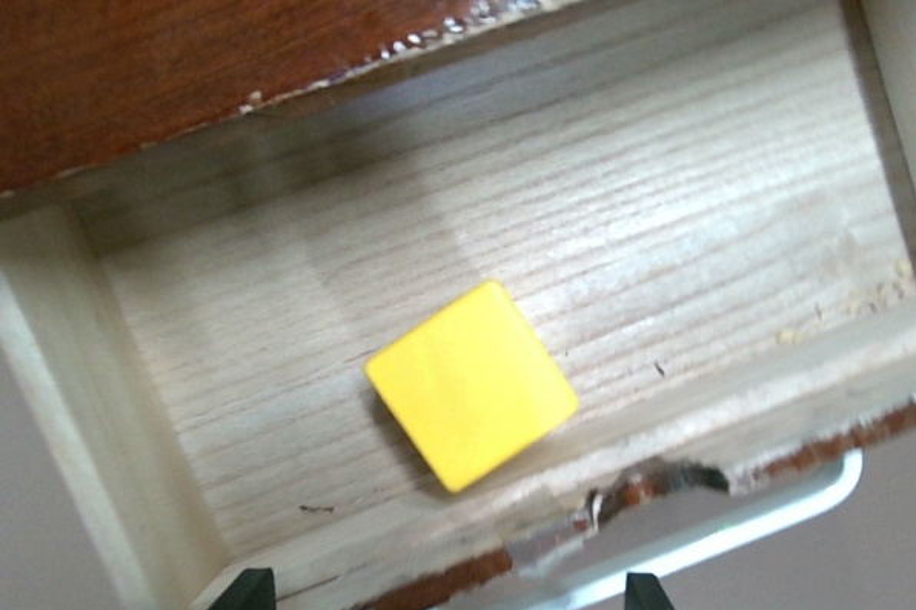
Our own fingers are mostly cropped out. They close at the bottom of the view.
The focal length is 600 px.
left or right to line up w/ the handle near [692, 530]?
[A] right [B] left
[A] right
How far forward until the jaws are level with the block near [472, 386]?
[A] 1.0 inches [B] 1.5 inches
[A] 1.0 inches
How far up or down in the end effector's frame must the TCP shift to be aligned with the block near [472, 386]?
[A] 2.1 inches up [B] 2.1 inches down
[A] 2.1 inches up
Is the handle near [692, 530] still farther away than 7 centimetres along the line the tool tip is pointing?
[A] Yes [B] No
[B] No
